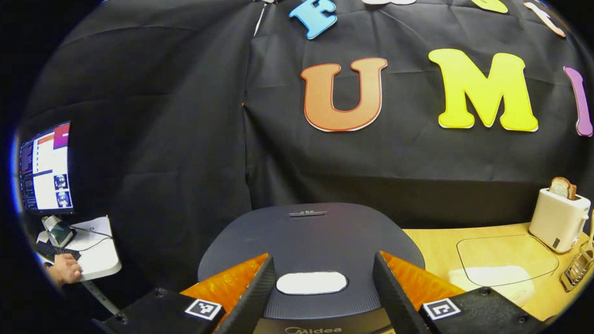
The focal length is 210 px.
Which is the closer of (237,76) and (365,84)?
(365,84)

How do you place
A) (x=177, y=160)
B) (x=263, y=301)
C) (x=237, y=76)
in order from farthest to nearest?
(x=237, y=76)
(x=177, y=160)
(x=263, y=301)

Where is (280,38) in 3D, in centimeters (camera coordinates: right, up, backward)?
(-9.9, 63.9, -72.3)

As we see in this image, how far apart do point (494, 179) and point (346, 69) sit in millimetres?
582

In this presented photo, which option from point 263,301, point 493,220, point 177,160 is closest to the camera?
point 263,301

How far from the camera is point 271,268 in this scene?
127mm

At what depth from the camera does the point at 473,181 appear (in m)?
0.38

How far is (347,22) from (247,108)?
538 mm

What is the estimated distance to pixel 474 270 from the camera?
21.3 cm

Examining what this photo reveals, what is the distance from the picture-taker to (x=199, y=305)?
63 mm

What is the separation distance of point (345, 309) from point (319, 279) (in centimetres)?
3.4

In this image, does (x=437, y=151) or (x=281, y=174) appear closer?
(x=437, y=151)

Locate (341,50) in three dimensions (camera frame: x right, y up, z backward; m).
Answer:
(0.135, 0.458, -0.584)

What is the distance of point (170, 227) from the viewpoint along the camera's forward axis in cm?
64.9

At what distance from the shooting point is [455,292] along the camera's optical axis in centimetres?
5.9

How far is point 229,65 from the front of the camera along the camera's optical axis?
733 millimetres

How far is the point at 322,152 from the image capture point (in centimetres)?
60.4

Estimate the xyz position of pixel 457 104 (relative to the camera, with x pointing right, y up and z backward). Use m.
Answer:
(0.410, 0.198, -0.387)

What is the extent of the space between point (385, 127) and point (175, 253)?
0.92 meters

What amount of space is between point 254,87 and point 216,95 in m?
0.16

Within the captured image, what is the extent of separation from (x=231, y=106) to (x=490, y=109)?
2.858ft

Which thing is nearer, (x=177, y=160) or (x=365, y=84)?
(x=365, y=84)

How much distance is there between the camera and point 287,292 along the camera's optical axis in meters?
0.11
